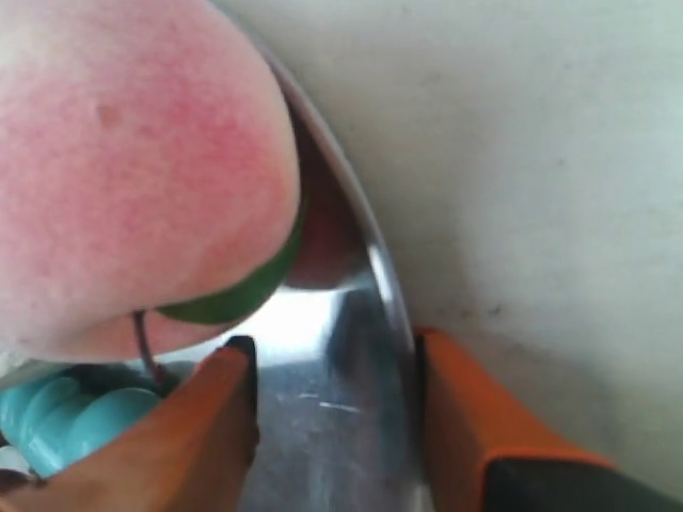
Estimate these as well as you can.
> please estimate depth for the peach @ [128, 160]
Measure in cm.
7.7
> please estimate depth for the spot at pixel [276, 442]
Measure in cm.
13.9
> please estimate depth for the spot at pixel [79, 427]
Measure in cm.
14.4
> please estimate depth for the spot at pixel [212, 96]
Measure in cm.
8.4
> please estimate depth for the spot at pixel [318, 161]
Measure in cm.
11.8
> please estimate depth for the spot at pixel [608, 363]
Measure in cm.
11.2
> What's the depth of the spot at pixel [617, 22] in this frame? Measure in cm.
10.6
